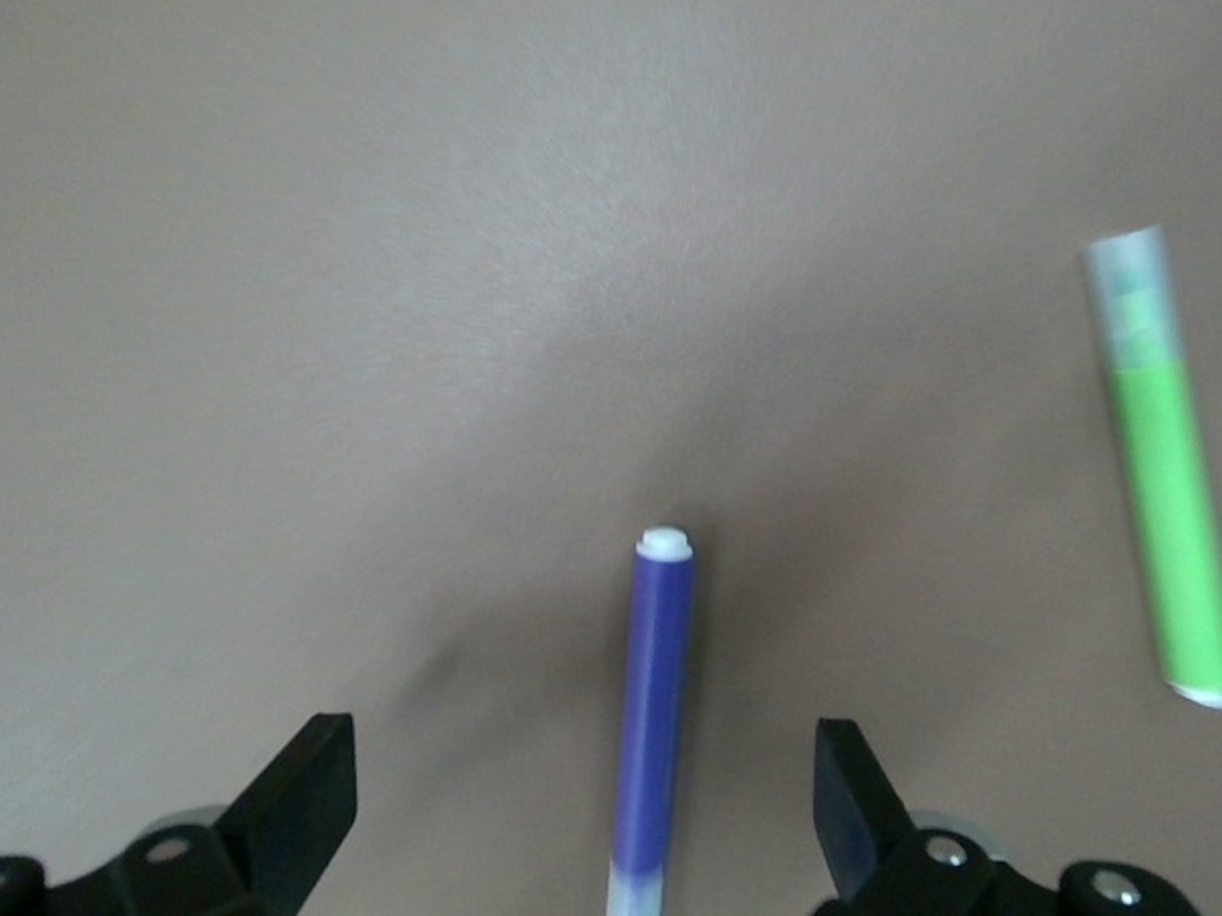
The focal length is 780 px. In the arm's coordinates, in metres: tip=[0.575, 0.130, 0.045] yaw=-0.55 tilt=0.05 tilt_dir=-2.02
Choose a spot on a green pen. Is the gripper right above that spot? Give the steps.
Green pen: at (1200, 653)
Going straight down, the gripper lands at: (598, 637)
Gap right in the image ≈ 0.168 m
Gap up in the image ≈ -0.007 m
Image right, in the arm's axes = (cos(yaw), sin(yaw)) = (cos(-0.55), sin(-0.55)) = (0.853, -0.523)
Image up, in the arm's axes = (-sin(yaw), cos(yaw)) = (0.523, 0.853)
Move = gap right · image right + gap up · image up = 0.168 · (0.853, -0.523) + (-0.007) · (0.523, 0.853) = (0.140, -0.094) m
Target = tip + move = (0.575, 0.130) + (0.140, -0.094) = (0.715, 0.036) m
Length of the move = √(0.140² + (-0.094)²) = 0.169 m
Lined up (within 0.02 m)? 0.169 ≥ 0.02, so no
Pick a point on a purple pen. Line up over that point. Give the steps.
Purple pen: at (663, 554)
Going straight down, the gripper lands at: (598, 637)
Gap right in the image ≈ 0.018 m
Gap up in the image ≈ 0.026 m
Image right, in the arm's axes = (cos(yaw), sin(yaw)) = (cos(-0.55), sin(-0.55)) = (0.853, -0.523)
Image up, in the arm's axes = (-sin(yaw), cos(yaw)) = (0.523, 0.853)
Move = gap right · image right + gap up · image up = 0.018 · (0.853, -0.523) + 0.026 · (0.523, 0.853) = (0.029, 0.013) m
Target = tip + move = (0.575, 0.130) + (0.029, 0.013) = (0.604, 0.143) m
Length of the move = √(0.029² + 0.013²) = 0.032 m
Already lined up (within 0.02 m)? 0.032 ≥ 0.02, so no
